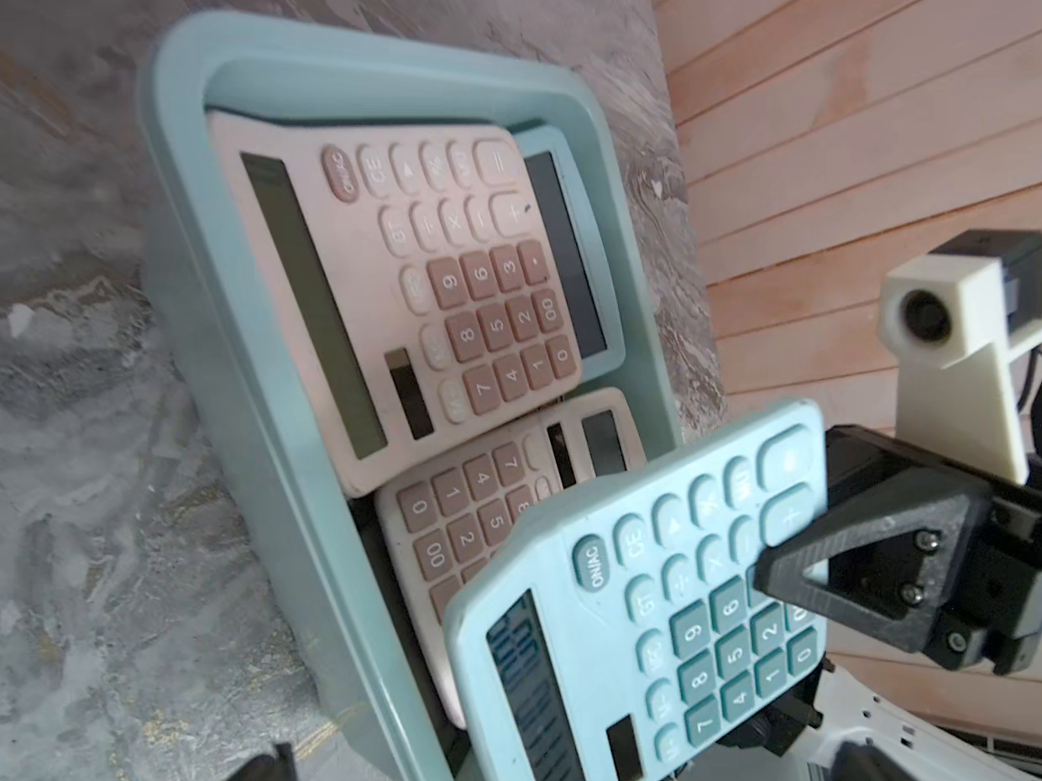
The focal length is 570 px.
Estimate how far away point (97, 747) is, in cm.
23.6
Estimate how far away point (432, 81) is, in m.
0.21
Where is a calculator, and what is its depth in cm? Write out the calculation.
Pixel: (619, 649)
Edge pixels: (478, 761), (823, 454)
Span in pixels = √((823 − 478)² + (761 − 454)²) = 462 px
True span ≈ 14.2 cm
Depth = focal length × true span ÷ span in pixels = 570 × 14.2 ÷ 462 = 17.5 cm
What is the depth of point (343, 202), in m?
0.20
